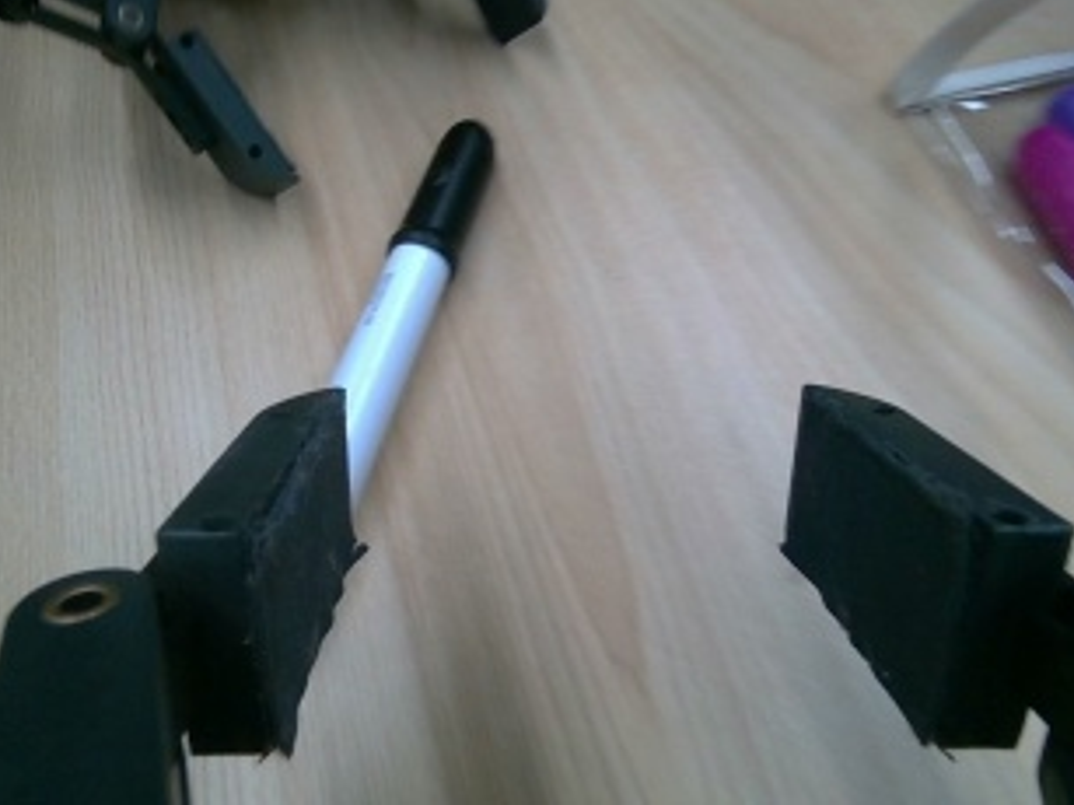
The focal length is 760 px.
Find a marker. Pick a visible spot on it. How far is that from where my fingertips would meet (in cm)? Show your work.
Where the fingertips would meet: pixel (566, 444), depth ≈ 11.2 cm
Marker: pixel (369, 376), depth ≈ 15.6 cm
Ahead = object depth - fingertip depth = 15.6 - 11.2 = 4.4 cm
Right of the fingertips ≈ -3.7 cm
Down from the fingertips ≈ -1.1 cm
Distance = sqrt(ahead^2 + right^2 + down^2) = sqrt(4.4^2 + (-3.7)^2 + (-1.1)^2) = 5.9 cm
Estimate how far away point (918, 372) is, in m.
0.178
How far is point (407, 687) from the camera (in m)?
0.140
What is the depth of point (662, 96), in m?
0.226
